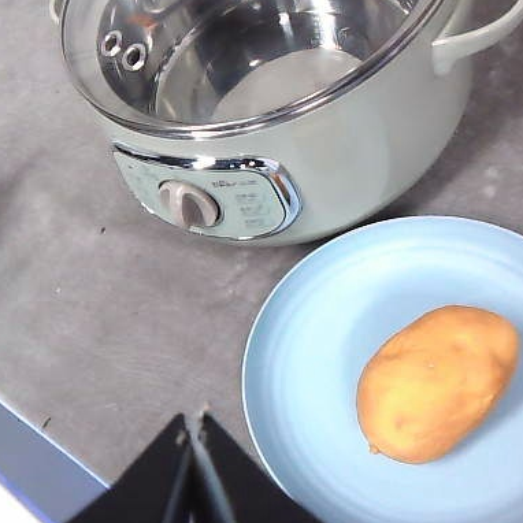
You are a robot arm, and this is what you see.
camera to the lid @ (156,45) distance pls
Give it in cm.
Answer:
45 cm.
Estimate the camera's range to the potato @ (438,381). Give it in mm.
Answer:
The depth is 303 mm.
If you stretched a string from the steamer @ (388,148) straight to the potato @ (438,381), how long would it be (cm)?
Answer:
Roughly 13 cm.
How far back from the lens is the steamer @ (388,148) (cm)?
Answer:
Roughly 35 cm.
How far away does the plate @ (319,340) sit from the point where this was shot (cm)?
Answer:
That's 39 cm.
